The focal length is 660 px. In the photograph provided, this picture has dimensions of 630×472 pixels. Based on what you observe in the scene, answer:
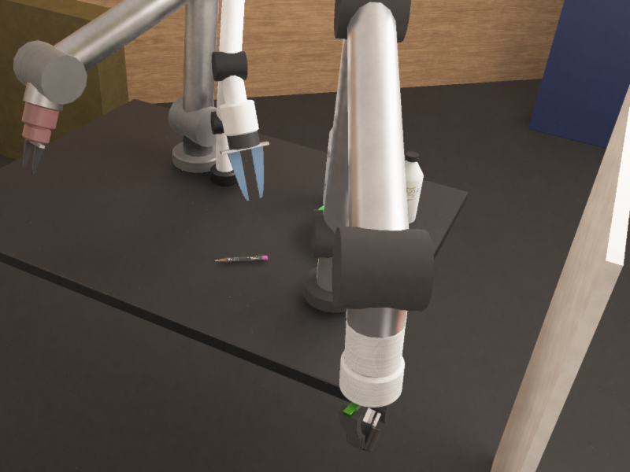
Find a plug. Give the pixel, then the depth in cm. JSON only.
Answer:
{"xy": [370, 429], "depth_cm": 84.0}

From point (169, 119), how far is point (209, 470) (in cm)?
109.1

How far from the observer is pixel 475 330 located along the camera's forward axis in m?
2.677

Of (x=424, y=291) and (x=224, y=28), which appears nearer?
(x=424, y=291)

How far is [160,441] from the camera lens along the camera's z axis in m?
2.117

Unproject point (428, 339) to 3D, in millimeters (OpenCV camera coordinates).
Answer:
(448, 410, 2613)

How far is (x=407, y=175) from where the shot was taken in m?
1.504

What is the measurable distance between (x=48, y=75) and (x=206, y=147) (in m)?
0.473

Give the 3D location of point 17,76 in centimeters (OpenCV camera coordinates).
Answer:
(-61.2, -32.8, 135.7)

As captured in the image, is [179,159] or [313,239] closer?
[313,239]

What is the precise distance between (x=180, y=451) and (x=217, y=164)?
99.2 centimetres

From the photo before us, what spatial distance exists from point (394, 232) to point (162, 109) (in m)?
1.445

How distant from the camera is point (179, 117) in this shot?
5.395 ft

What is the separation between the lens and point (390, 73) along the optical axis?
2.792 ft

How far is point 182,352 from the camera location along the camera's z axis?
2453 mm

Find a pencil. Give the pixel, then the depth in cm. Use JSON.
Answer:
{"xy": [243, 259], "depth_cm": 139.3}

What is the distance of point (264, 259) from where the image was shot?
140.2 centimetres

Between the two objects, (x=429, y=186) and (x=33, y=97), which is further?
(x=429, y=186)

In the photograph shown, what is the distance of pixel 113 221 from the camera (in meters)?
1.486
